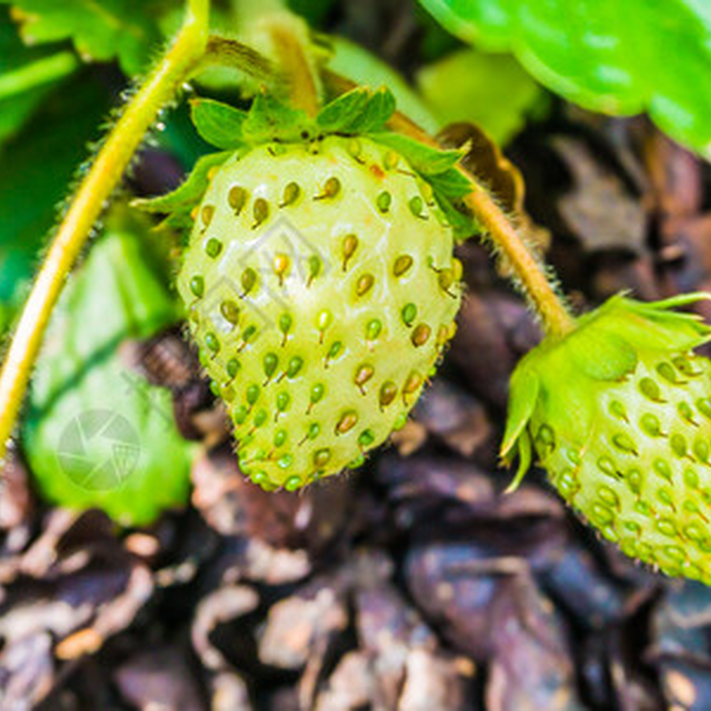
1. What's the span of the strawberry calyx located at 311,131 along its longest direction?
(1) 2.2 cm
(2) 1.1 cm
1
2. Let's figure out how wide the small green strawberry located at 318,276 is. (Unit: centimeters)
1.8 cm
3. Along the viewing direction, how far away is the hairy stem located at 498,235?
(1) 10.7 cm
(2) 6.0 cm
1
